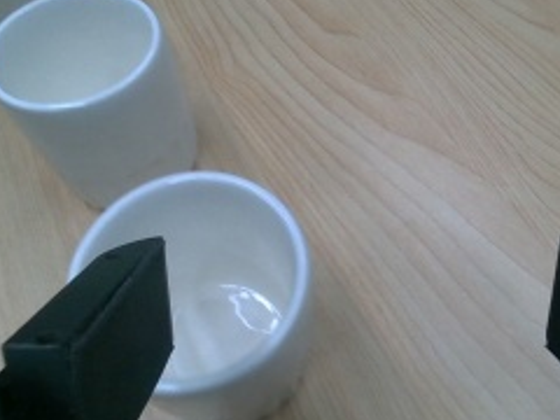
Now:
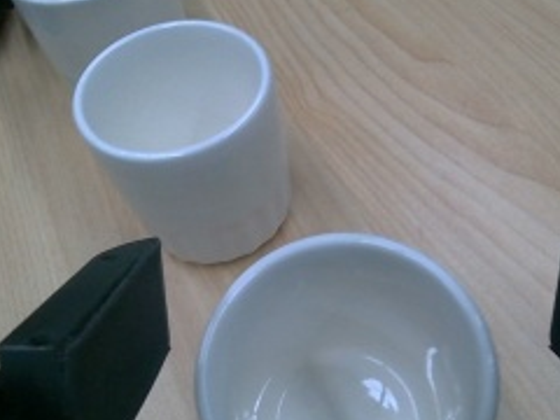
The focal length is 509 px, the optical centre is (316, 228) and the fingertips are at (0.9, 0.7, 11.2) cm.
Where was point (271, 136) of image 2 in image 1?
[167, 92]
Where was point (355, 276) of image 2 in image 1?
[219, 210]
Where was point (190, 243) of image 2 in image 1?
[96, 190]
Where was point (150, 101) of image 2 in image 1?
[59, 60]
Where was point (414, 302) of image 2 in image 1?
[266, 230]
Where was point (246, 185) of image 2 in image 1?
[142, 136]
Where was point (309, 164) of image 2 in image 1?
[218, 124]
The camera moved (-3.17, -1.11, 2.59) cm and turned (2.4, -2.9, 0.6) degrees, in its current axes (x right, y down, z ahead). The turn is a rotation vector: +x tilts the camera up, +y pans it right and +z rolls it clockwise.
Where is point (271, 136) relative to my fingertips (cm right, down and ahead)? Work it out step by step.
In image 1: (167, 92)
Lens distortion: small
Without the rotation = (167, 92) rotated by (-2.4, 2.9, -0.6) degrees = (195, 118)
Disparity in x = 195 - 271 = -76 px
Pixels from centre = 195 - 316 = -121 px
Depth = (focal length * move right - pixels from centre * move ahead) / disparity = (509 * (-3.17) - (-121) * 2.59) / (-76) = (-1613.53 - (-313.39)) / (-76) = -1300.14 / (-76) = 17.1 cm
Right of the camera = (x - centre x) * depth / focal length = (271 - 316) * 17.1 / 509 = -1.5 cm
Down from the camera = (y - centre y) * depth / focal length = (136 - 228) * 17.1 / 509 = -3.1 cm
From the fingertips = (right, down, depth) - fingertips = (-1.5, -3.1, 17.1) - (0.9, 0.7, 11.2) = (-2.4, -3.8, 5.9) cm
If I closed now, would that point be between the fingertips? no
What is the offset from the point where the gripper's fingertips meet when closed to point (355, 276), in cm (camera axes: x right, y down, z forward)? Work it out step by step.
In image 1: (219, 210)
Lens distortion: small
Without the rotation = (219, 210) rotated by (-2.4, 2.9, -0.6) degrees = (245, 232)
Disparity in x = 245 - 355 = -110 px
Pixels from centre = 245 - 316 = -71 px
Depth = (focal length * move right - pixels from centre * move ahead) / disparity = (509 * (-3.17) - (-71) * 2.59) / (-110) = (-1613.53 - (-183.89)) / (-110) = -1429.64 / (-110) = 13.0 cm
Right of the camera = (x - centre x) * depth / focal length = (355 - 316) * 13.0 / 509 = 1.0 cm
Down from the camera = (y - centre y) * depth / focal length = (276 - 228) * 13.0 / 509 = 1.2 cm
From the fingertips = (right, down, depth) - fingertips = (1.0, 1.2, 13.0) - (0.9, 0.7, 11.2) = (0.1, 0.5, 1.8) cm
If I closed now, would that point be between the fingertips? maybe
